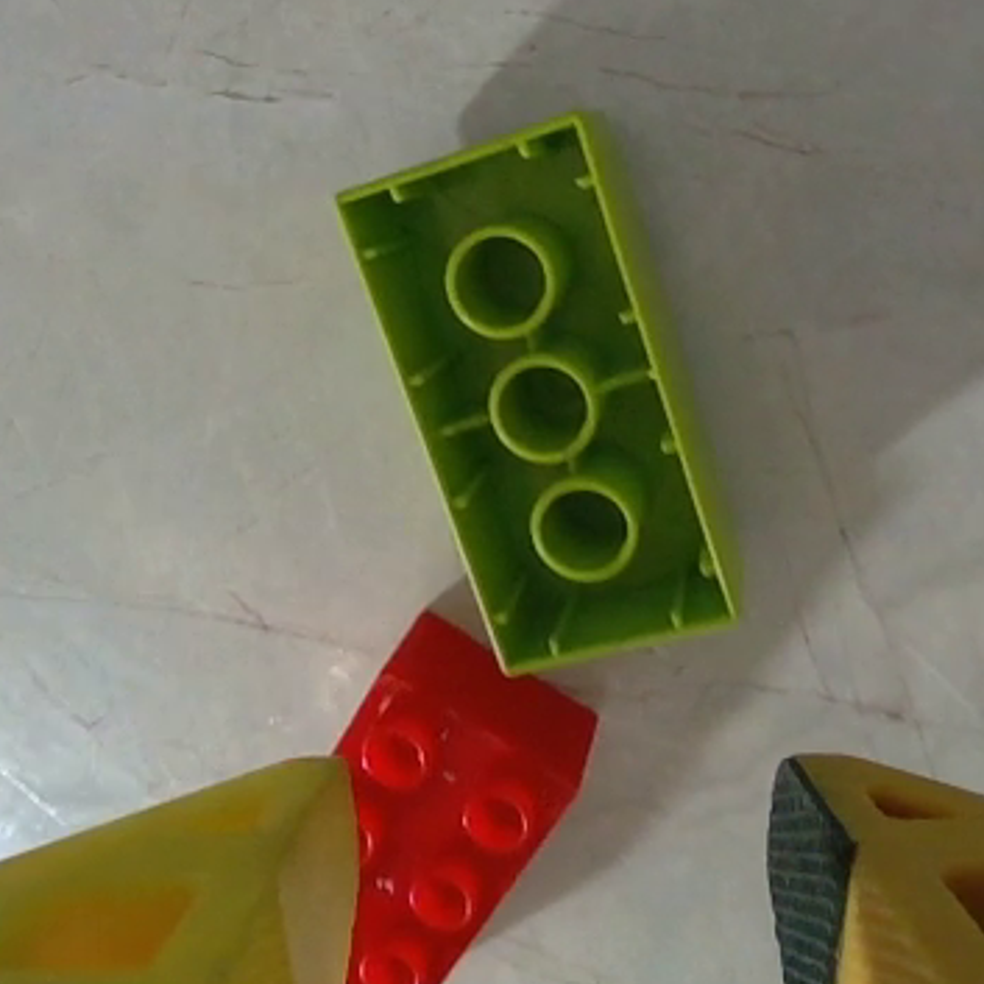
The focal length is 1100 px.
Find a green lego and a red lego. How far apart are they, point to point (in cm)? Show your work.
Green lego: at (500, 260), depth: about 13.2 cm
Red lego: at (464, 756), depth: about 14.6 cm
Difference across the image: about 6.5 cm
Depth difference = 14.6 - 13.2 = 1.4 cm
Distance = sqrt(difference across the image^2 + depth difference^2) = sqrt(6.5^2 + 1.4^2) = 6.6 cm
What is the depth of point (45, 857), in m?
0.07
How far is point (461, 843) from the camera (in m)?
0.15
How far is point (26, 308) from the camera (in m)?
0.17
